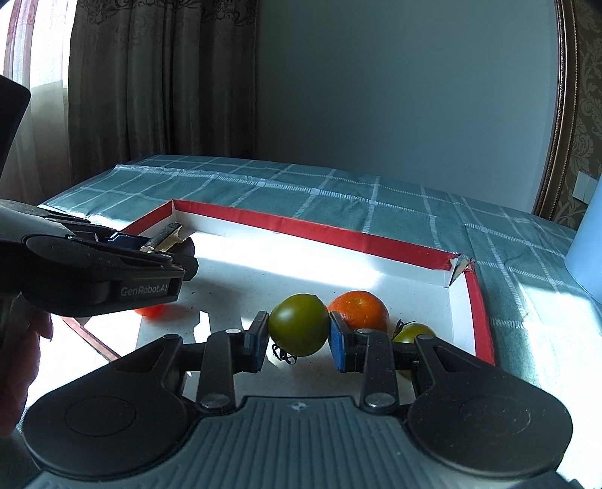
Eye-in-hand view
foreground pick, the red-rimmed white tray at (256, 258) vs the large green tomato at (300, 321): large green tomato
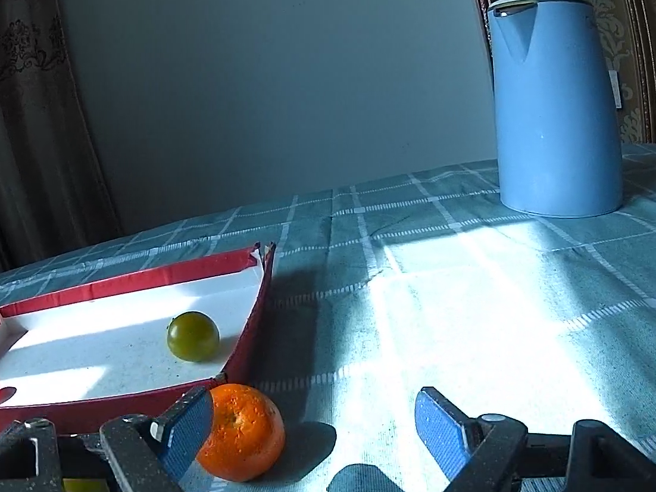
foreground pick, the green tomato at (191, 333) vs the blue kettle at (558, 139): green tomato
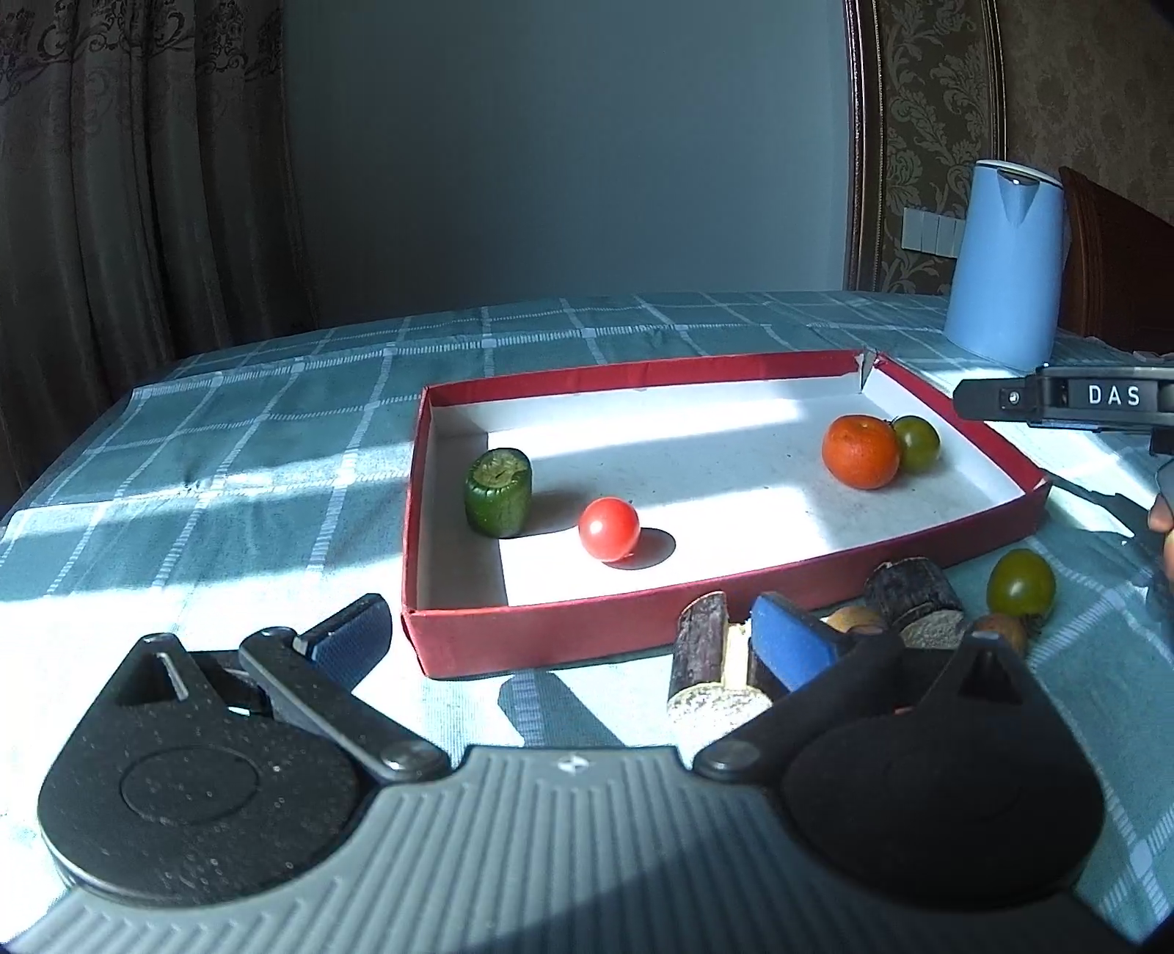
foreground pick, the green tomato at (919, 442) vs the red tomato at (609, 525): red tomato
